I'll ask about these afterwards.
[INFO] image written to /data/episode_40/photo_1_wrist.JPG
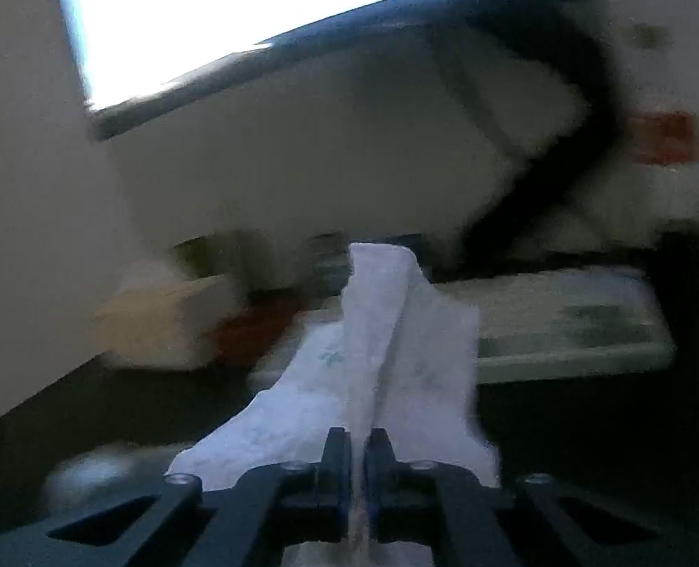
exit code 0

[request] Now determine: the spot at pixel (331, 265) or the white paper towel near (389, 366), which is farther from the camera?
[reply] It's the spot at pixel (331, 265).
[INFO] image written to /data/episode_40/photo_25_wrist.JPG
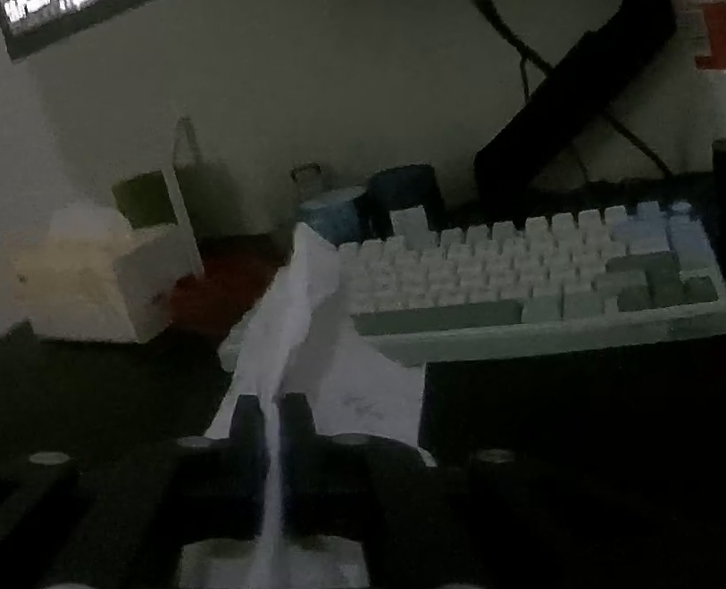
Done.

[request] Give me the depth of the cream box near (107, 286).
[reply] Looks like 0.484 m.
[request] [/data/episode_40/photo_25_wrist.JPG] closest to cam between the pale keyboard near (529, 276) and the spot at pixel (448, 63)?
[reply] It looks like the pale keyboard near (529, 276) is nearer.
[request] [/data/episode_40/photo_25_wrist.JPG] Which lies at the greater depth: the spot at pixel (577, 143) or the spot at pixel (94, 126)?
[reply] The spot at pixel (94, 126) is more distant.
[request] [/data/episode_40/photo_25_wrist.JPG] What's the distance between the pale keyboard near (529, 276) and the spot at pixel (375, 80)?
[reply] About 0.315 m.
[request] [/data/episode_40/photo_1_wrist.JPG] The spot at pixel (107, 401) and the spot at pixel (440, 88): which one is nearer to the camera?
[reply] The spot at pixel (107, 401) is closer.
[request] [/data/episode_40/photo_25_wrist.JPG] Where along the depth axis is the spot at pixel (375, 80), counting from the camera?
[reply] Somewhere near 0.618 m.
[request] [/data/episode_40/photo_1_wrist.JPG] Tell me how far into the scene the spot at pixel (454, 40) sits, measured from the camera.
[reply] 0.555 m, roughly.
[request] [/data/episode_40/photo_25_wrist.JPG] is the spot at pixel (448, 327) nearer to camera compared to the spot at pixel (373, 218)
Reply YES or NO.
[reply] YES
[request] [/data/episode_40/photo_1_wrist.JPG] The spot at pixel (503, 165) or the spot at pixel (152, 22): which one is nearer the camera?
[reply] The spot at pixel (152, 22) is in front.
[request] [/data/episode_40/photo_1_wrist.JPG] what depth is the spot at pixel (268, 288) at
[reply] 0.747 m or so.
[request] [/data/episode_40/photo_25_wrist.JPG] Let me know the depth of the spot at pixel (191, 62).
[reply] It's about 0.668 m away.
